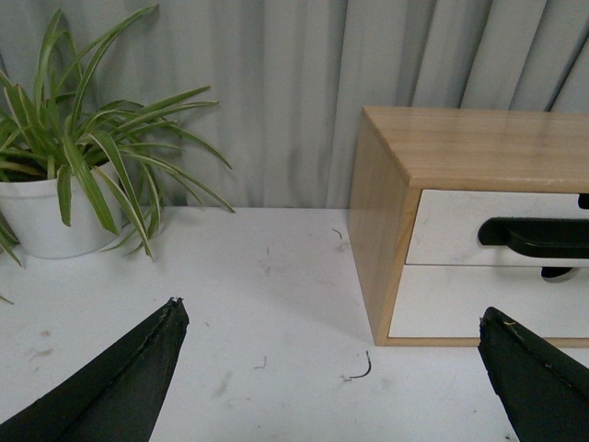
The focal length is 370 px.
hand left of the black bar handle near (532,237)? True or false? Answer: true
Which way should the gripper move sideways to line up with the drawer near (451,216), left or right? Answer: right
